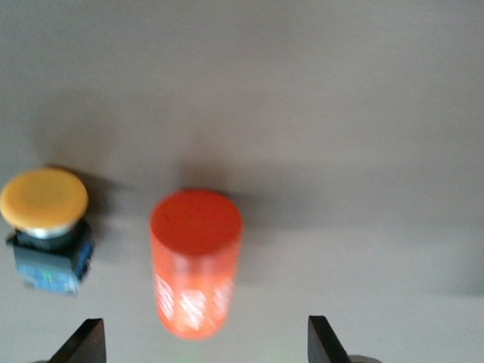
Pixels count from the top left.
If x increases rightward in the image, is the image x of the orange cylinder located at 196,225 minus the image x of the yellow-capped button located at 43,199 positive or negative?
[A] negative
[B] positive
[B]
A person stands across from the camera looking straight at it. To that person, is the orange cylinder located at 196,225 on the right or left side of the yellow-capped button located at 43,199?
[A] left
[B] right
[A]
